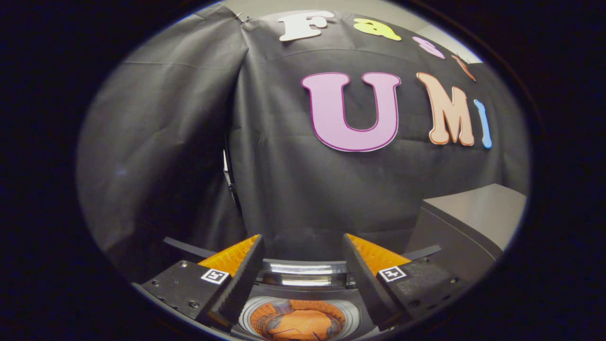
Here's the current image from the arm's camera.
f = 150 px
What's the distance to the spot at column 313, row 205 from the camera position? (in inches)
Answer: 20 in.
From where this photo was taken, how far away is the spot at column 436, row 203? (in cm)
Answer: 18 cm.
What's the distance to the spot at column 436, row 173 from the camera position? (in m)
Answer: 0.40 m.
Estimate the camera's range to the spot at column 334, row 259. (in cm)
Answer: 55 cm.
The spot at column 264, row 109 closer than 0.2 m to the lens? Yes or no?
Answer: No.
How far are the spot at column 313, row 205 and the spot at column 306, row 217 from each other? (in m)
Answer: 0.06 m.
